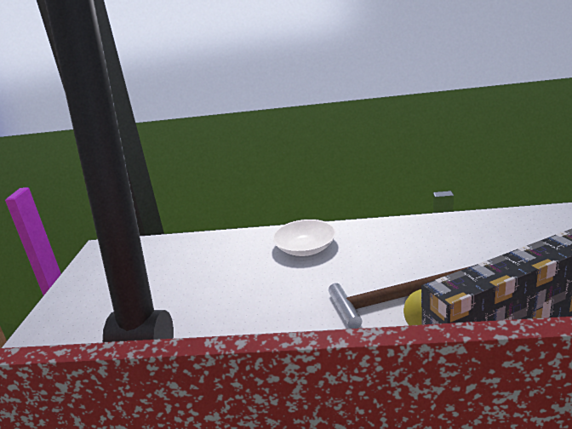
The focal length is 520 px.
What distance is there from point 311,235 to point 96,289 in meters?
0.49

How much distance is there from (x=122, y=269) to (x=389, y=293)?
20.32 inches

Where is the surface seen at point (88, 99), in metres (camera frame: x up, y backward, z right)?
(0.122, -0.548, -0.209)

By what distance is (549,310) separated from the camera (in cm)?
72.5

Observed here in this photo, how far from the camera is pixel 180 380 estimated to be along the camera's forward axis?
388 millimetres

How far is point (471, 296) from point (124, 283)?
426 mm

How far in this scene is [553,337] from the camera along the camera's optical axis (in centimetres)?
34.9

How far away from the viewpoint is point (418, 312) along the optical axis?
0.83 metres

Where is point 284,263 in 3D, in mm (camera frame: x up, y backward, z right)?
(-106, -1122, -3)

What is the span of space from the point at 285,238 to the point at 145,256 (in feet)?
1.10

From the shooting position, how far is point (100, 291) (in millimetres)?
1111

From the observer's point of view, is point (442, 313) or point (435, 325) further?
point (442, 313)

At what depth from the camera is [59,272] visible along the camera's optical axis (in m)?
2.00

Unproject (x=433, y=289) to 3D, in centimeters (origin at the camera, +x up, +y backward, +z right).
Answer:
(-9.8, -66.9, 19.1)

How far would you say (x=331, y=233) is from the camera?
116.4 centimetres

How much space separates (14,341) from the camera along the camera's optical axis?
0.99 m

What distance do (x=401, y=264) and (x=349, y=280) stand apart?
11.8 centimetres

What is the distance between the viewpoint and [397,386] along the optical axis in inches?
14.84

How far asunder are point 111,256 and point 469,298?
1.441 feet
